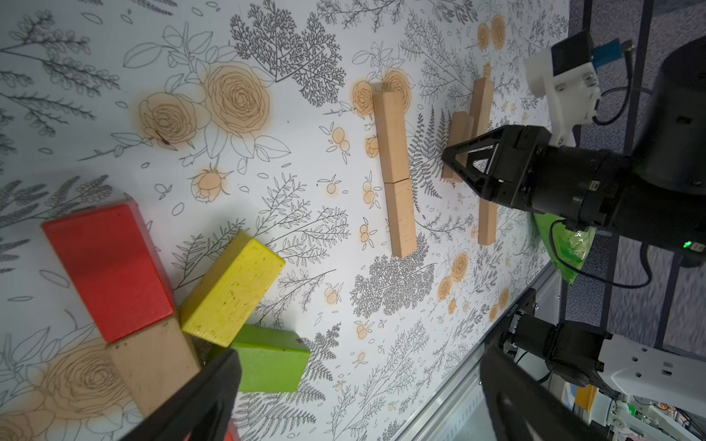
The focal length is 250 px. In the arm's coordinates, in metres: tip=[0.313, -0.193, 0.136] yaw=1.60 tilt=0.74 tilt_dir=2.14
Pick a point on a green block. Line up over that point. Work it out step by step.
Green block: pixel (267, 358)
Going straight down, the gripper lands at: (275, 288)
Offset right in the picture ≈ -0.006 m
Offset up in the picture ≈ -0.045 m
Picture right, in the arm's axes = (cos(yaw), sin(yaw)) = (cos(1.60), sin(1.60)) = (-0.029, 1.000)
Picture up, in the arm's axes = (-sin(yaw), cos(yaw)) = (-1.000, -0.029)
Move = offset right * picture right + offset up * picture up = -0.006 * (-0.029, 1.000) + (-0.045) * (-1.000, -0.029) = (0.045, -0.005) m
Target = tip + move = (0.313, -0.193) + (0.045, -0.005) = (0.358, -0.198) m
Length of the move = sqrt(0.045^2 + (-0.005)^2) = 0.045 m
Already lined up (within 0.02 m)? 0.045 >= 0.02, so no
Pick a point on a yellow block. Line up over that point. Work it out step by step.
Yellow block: pixel (232, 283)
Going straight down, the gripper lands at: (275, 288)
Offset right in the picture ≈ -0.025 m
Offset up in the picture ≈ 0.009 m
Picture right, in the arm's axes = (cos(yaw), sin(yaw)) = (cos(1.60), sin(1.60)) = (-0.029, 1.000)
Picture up, in the arm's axes = (-sin(yaw), cos(yaw)) = (-1.000, -0.029)
Move = offset right * picture right + offset up * picture up = -0.025 * (-0.029, 1.000) + 0.009 * (-1.000, -0.029) = (-0.008, -0.025) m
Target = tip + move = (0.313, -0.193) + (-0.008, -0.025) = (0.305, -0.218) m
Length of the move = sqrt((-0.008)^2 + (-0.025)^2) = 0.026 m
Already lined up (within 0.02 m)? 0.026 >= 0.02, so no
